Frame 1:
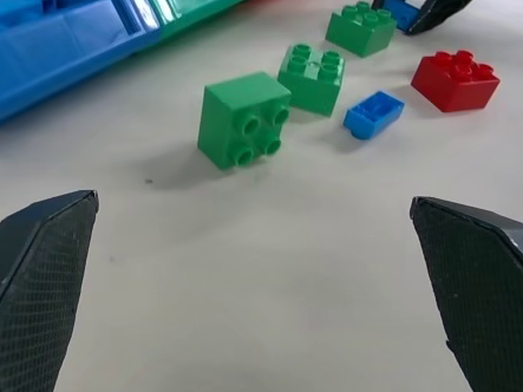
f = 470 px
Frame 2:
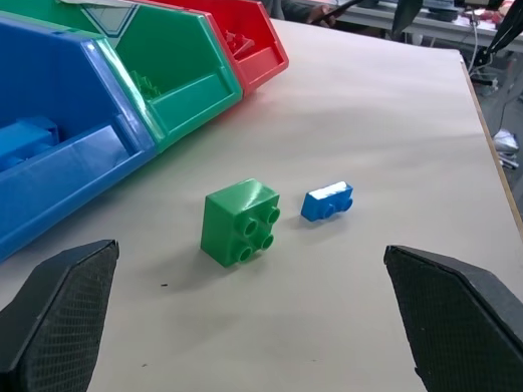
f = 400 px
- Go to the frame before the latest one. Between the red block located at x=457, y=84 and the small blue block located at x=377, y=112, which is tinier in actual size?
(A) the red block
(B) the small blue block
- (B)
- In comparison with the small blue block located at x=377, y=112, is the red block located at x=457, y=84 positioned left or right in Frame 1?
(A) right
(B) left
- (A)
